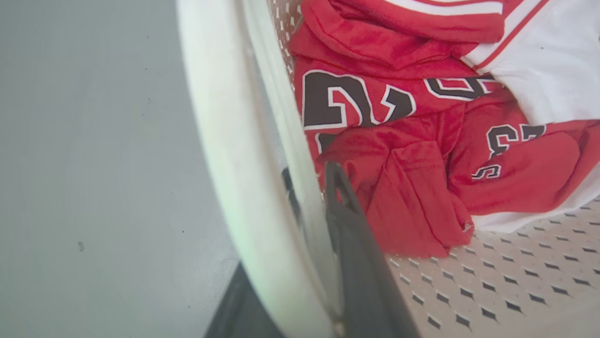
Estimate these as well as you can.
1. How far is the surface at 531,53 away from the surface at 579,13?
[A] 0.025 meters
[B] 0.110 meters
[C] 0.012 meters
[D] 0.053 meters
[D] 0.053 meters
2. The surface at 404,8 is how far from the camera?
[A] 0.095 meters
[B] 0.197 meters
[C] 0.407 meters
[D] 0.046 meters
[B] 0.197 meters
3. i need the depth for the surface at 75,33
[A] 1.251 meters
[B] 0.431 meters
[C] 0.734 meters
[B] 0.431 meters
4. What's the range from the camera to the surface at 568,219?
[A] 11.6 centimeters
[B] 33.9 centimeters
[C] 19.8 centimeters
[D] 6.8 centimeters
[C] 19.8 centimeters
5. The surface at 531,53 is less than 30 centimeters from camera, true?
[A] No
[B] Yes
[B] Yes
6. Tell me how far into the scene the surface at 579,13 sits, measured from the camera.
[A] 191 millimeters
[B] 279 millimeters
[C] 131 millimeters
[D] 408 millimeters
[A] 191 millimeters
